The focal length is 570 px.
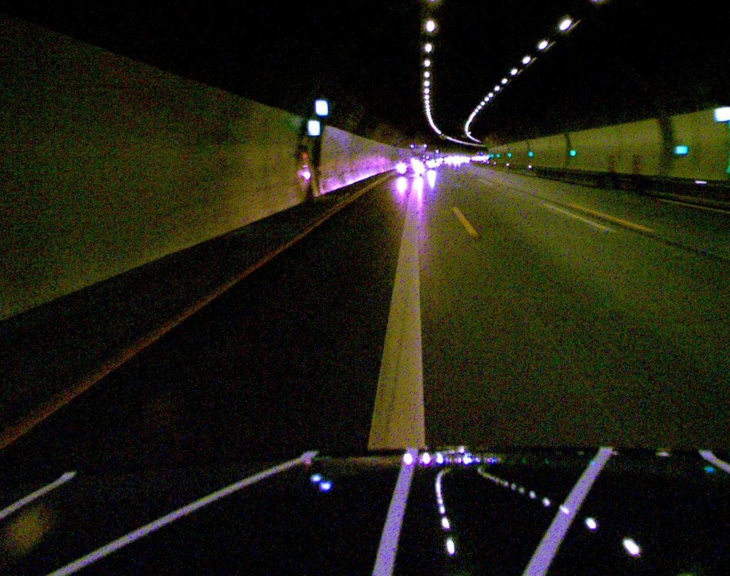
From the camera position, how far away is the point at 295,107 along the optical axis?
1763cm

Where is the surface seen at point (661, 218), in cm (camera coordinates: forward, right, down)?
(1186, 644, -143)

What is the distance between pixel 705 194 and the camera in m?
13.6

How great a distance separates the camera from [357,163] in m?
37.4

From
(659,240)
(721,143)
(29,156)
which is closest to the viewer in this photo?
(29,156)

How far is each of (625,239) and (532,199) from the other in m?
7.91

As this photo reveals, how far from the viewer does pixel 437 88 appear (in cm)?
5249

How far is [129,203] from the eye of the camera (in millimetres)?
8679

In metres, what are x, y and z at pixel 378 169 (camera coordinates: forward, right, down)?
(50.88, 1.34, -10.65)

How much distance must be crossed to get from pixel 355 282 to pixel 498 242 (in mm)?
3557

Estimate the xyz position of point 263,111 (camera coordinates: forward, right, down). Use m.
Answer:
(14.66, -2.65, -4.59)

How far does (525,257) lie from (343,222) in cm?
668

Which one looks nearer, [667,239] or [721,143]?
[667,239]

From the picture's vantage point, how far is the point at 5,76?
581cm

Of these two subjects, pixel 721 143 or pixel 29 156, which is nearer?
pixel 29 156

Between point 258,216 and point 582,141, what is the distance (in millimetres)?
34754

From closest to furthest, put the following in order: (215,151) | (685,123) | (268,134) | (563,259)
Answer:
(563,259) → (215,151) → (268,134) → (685,123)

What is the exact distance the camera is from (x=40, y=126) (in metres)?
6.60

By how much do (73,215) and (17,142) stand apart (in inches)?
50.3

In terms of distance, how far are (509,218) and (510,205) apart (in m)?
3.00

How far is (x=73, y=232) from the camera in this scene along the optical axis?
289 inches

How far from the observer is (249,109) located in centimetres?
1352
